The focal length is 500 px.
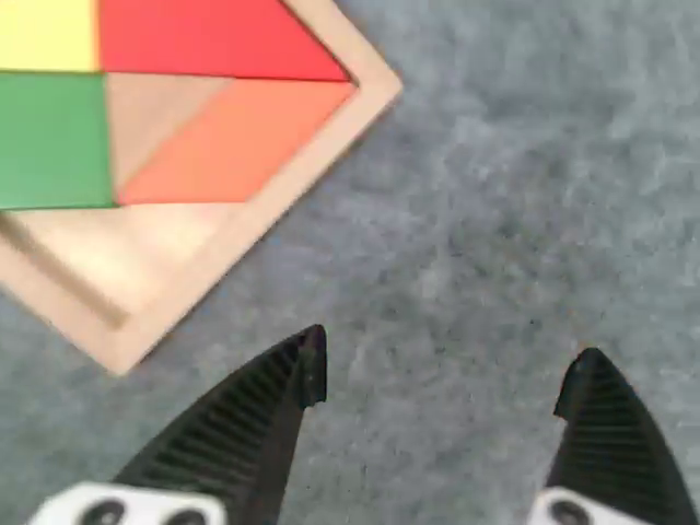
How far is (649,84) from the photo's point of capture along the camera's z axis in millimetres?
174

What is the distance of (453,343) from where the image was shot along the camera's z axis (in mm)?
172

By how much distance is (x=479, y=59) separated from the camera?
16.2cm

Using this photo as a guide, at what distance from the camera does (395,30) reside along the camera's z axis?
0.510 ft

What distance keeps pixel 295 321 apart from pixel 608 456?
0.10 m

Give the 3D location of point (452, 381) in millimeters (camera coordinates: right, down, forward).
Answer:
(38, 43, 174)

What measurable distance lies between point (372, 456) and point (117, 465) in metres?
0.08

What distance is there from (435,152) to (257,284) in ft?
0.24

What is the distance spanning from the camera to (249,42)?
14.0 centimetres

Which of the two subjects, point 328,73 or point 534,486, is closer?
point 328,73

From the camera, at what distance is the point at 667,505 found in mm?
76

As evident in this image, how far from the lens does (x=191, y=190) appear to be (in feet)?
0.47

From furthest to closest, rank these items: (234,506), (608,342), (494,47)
(608,342), (494,47), (234,506)

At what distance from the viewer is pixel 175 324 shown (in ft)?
0.50

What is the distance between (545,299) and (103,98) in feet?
0.51

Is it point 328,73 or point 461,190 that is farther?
point 461,190

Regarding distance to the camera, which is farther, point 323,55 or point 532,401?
point 532,401

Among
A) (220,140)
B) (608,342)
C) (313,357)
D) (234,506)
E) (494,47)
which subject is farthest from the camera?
(608,342)

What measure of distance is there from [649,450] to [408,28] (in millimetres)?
130

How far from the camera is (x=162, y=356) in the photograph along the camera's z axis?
0.15 meters

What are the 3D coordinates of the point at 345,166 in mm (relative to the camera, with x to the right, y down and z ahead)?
(0, -29, 158)

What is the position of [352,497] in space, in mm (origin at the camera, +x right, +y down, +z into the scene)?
(3, 82, 171)

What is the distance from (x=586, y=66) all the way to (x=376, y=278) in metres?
0.10
